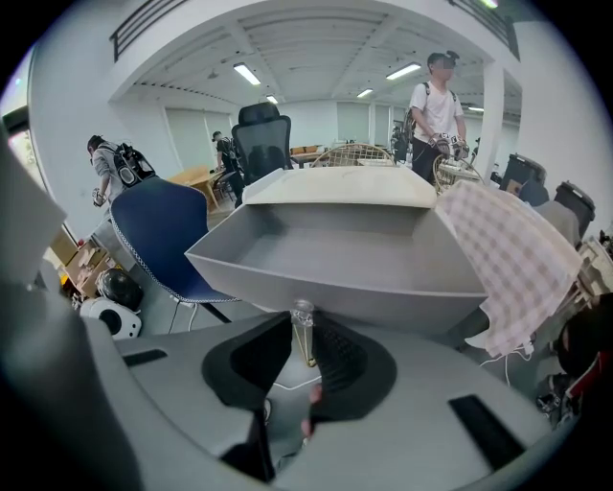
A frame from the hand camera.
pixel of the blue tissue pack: blue tissue pack not found
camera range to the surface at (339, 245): 0.18 metres
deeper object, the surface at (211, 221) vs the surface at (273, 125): the surface at (211, 221)
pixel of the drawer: (335, 254)
